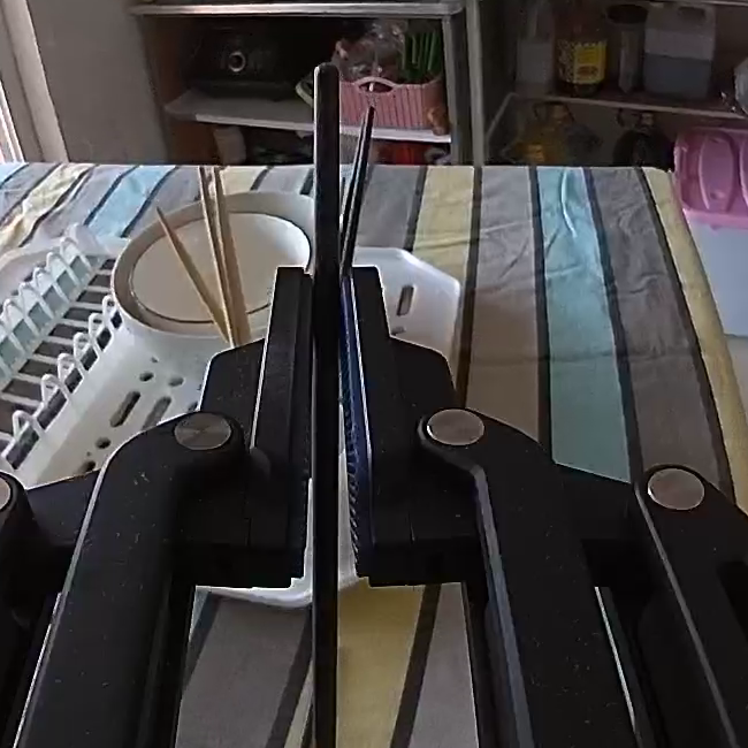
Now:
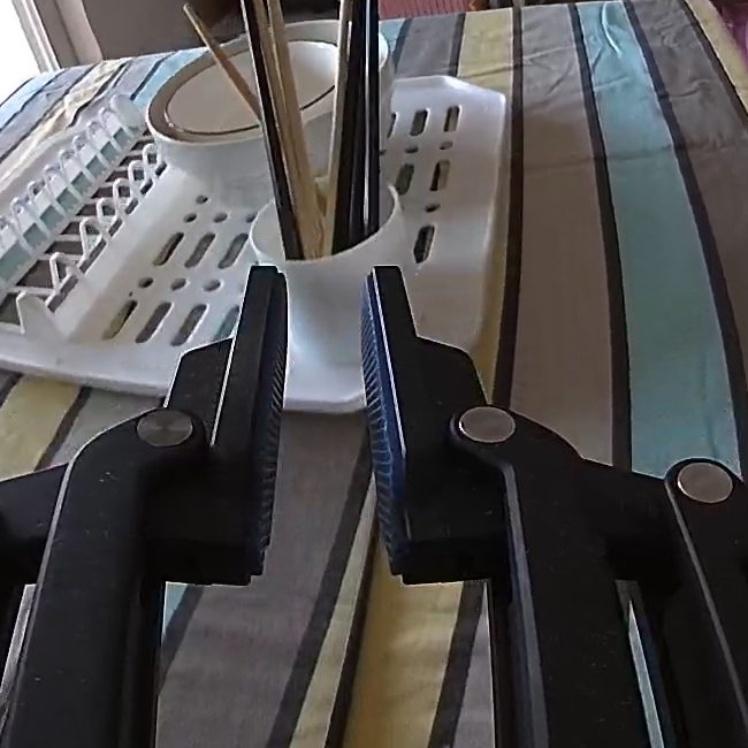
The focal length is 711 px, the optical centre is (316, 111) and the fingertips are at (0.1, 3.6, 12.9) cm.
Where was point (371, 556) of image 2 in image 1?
[309, 732]
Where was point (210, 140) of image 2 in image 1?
[168, 329]
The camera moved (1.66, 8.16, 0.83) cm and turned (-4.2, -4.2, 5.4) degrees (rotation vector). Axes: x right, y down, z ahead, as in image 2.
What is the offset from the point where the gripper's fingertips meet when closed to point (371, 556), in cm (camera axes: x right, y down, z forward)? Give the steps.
Same point in image 1: (309, 732)
Lens distortion: too large to triangulate
Depth ≈ 22.3 cm
Right of the camera ≈ 2.0 cm
Down from the camera ≈ 16.3 cm
From the fingertips = (right, down, depth) − fingertips = (2.0, 16.3, 22.3) − (0.1, 3.6, 12.9) = (1.9, 12.7, 9.4) cm
Would the fingertips close on that exact spot? no
